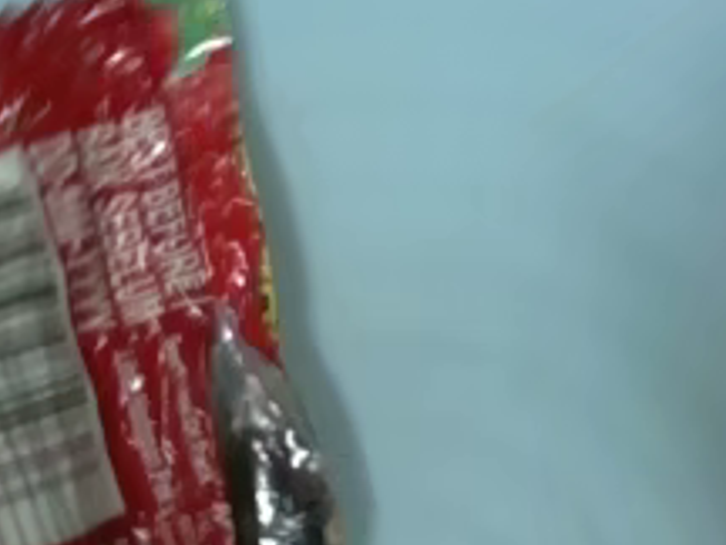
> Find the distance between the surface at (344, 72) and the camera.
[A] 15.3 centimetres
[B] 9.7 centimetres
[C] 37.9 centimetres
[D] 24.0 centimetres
[B]
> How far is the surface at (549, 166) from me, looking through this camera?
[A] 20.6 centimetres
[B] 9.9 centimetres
[B]
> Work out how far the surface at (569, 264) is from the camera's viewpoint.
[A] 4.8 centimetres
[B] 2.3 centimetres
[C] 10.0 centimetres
[C]
